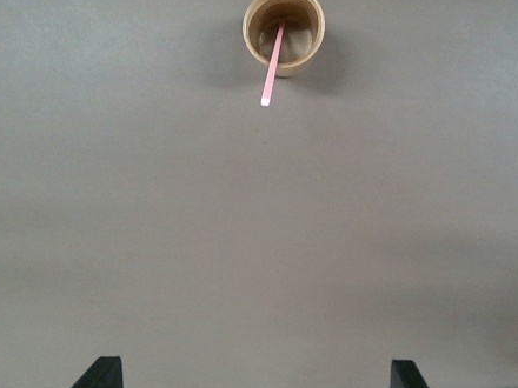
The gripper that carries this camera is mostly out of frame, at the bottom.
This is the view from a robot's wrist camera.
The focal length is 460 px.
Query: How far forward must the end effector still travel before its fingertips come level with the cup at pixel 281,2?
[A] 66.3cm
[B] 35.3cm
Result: [B] 35.3cm
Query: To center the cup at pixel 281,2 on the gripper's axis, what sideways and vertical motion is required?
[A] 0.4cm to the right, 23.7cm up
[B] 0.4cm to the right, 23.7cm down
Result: [A] 0.4cm to the right, 23.7cm up
